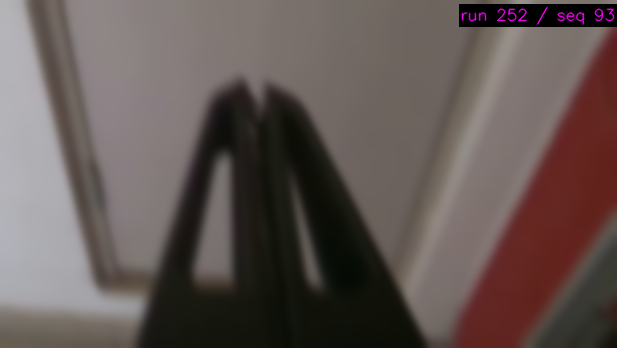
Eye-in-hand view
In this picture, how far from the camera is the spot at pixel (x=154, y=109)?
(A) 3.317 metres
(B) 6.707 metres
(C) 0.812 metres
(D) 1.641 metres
C

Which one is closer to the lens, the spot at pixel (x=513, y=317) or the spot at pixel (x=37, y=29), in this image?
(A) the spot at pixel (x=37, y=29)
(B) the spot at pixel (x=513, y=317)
A

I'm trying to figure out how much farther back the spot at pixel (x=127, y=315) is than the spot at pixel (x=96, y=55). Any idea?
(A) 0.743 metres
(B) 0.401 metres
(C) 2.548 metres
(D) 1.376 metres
B

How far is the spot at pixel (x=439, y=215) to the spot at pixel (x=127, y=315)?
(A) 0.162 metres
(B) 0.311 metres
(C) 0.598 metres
C

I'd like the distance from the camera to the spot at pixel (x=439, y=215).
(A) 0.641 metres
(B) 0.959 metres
B

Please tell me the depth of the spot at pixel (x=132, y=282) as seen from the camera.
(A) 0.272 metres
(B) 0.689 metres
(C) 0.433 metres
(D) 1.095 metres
D

